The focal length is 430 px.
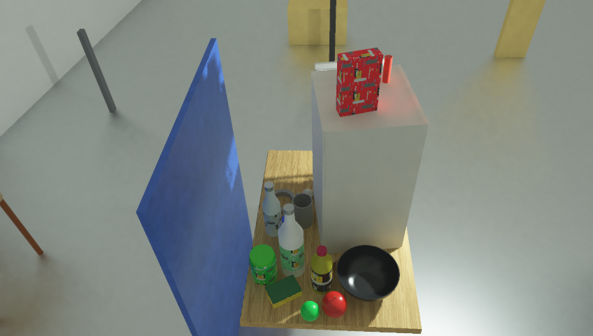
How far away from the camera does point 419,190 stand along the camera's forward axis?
2.56 metres

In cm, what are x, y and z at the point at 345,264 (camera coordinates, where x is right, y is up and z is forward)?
(15.7, -30.7, 137.5)

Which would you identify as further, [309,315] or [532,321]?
[532,321]

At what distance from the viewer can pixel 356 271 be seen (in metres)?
1.39

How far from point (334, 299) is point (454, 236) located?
1283 millimetres

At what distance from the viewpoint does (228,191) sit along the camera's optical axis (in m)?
1.72

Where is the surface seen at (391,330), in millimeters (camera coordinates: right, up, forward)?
(277, -473, 1260)

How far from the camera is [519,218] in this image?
7.787 feet

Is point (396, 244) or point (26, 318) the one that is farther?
point (26, 318)

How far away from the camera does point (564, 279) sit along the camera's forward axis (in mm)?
2096

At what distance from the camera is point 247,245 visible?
215.3 cm

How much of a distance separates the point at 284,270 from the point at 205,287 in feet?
0.89

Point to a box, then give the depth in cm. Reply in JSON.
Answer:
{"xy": [358, 81], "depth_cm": 106.2}

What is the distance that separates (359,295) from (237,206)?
2.516 ft

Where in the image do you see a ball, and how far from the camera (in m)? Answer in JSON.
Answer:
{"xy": [310, 311], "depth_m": 1.244}

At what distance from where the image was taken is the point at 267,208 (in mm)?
1411

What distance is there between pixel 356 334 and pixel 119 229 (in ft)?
4.64

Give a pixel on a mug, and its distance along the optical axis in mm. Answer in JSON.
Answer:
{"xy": [304, 213], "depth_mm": 1467}

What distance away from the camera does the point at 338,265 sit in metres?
1.33

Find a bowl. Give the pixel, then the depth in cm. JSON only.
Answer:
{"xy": [368, 273], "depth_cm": 138.3}

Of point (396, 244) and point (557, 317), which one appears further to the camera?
point (557, 317)
